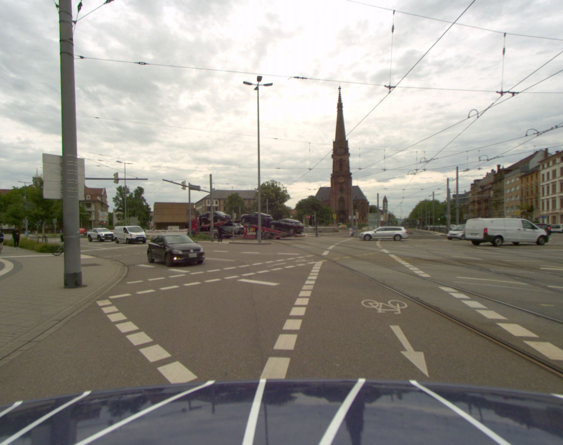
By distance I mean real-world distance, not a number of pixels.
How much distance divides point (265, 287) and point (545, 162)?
93.9 metres

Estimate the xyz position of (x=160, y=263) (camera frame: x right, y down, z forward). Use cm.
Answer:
(-629, 213, 1455)

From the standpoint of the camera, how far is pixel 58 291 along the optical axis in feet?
25.8

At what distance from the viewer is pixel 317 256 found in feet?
51.3

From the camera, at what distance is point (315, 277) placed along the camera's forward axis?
9.50 m

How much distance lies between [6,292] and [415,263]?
14075 mm

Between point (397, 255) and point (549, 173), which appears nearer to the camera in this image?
point (397, 255)

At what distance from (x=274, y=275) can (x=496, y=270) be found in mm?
7657

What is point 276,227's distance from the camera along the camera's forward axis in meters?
35.5

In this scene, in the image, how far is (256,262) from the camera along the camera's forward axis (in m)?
13.9

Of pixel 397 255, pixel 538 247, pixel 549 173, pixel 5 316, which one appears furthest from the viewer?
pixel 549 173

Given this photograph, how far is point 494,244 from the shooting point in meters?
20.3

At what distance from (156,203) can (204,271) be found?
61.0m

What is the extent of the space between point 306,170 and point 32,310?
17745mm

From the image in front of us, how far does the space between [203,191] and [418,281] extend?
2537 centimetres

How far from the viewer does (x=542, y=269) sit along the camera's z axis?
10715 mm

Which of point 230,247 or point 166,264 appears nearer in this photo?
point 166,264

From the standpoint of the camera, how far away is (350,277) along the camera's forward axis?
9.13 metres

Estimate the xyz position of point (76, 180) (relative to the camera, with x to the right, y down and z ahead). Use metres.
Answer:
(-6.04, -1.23, 8.22)

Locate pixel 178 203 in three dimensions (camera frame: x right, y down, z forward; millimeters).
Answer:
(-24928, -4571, 68460)

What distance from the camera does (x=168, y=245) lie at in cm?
1280

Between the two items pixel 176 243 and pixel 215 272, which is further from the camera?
pixel 176 243

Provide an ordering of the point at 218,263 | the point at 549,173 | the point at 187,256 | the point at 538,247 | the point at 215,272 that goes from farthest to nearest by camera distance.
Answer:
1. the point at 549,173
2. the point at 538,247
3. the point at 218,263
4. the point at 187,256
5. the point at 215,272
